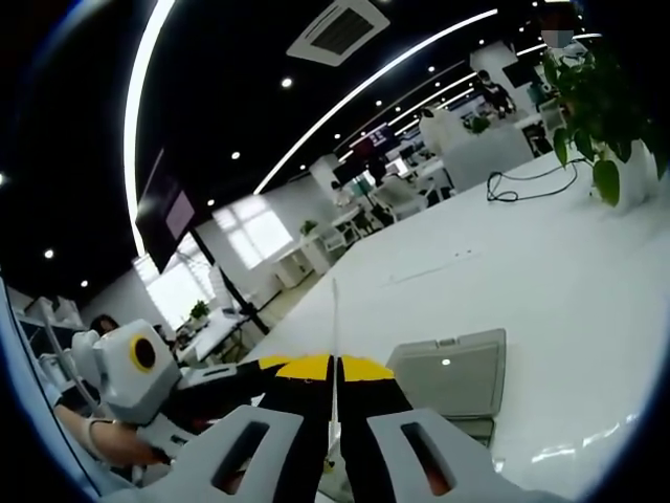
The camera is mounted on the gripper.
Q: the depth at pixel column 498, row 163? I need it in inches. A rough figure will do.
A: Pixel column 498, row 163 has a depth from the camera of 30 in.
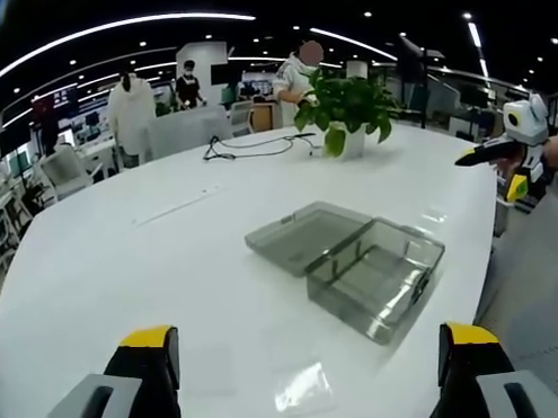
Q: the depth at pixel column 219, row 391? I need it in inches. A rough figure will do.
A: Pixel column 219, row 391 has a depth from the camera of 7 in.
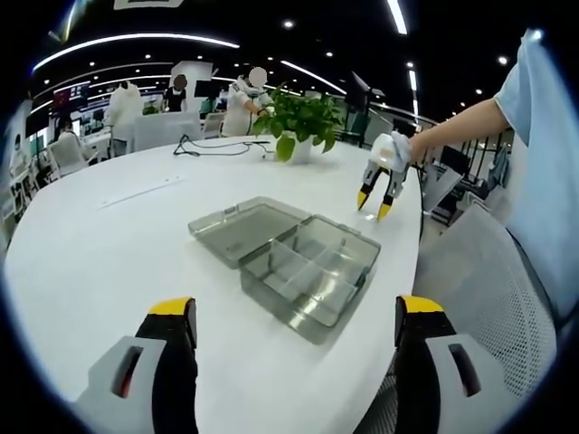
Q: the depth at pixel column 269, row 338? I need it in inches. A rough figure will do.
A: Pixel column 269, row 338 has a depth from the camera of 6 in.
